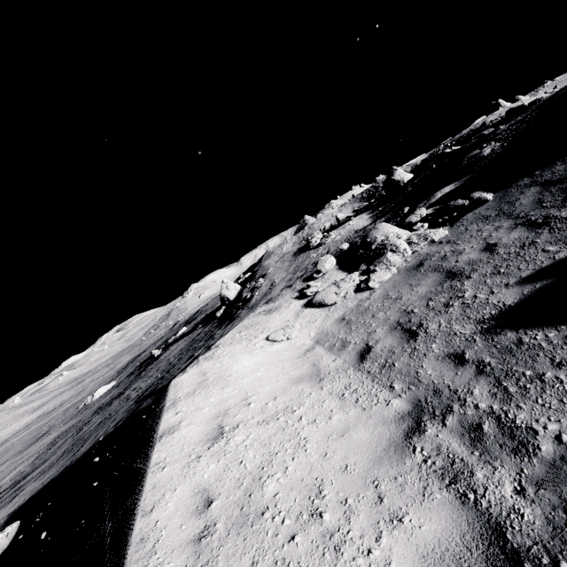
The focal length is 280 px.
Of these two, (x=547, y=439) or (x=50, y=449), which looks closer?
(x=547, y=439)

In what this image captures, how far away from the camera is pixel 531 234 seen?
20.9 feet

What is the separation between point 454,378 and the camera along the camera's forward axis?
4.17 metres

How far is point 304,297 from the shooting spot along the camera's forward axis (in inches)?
432

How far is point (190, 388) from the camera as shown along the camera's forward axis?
272 inches

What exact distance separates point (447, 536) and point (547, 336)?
3.00 m

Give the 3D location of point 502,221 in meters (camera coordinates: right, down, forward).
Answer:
(6.01, -1.69, 7.77)

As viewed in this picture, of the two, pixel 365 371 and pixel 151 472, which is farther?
pixel 365 371

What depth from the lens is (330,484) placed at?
3.33m

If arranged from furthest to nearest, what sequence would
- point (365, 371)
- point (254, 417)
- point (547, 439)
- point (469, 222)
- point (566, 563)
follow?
1. point (469, 222)
2. point (365, 371)
3. point (254, 417)
4. point (547, 439)
5. point (566, 563)

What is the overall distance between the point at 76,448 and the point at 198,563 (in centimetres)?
3315

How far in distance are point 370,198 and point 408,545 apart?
67272 mm

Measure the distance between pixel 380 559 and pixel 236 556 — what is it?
4.63ft

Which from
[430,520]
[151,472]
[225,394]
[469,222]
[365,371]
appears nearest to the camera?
[430,520]

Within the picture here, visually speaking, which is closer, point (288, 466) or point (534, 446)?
point (534, 446)

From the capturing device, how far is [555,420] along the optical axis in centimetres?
296

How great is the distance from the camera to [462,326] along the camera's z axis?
507 cm

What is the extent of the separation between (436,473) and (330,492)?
1.17m

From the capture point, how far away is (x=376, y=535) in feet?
8.59

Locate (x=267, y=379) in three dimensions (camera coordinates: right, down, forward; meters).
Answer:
(-0.36, 2.22, 6.56)

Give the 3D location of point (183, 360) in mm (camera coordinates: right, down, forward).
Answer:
(-10673, 8207, 30359)

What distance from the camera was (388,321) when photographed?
677 cm

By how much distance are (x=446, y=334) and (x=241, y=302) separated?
32887mm
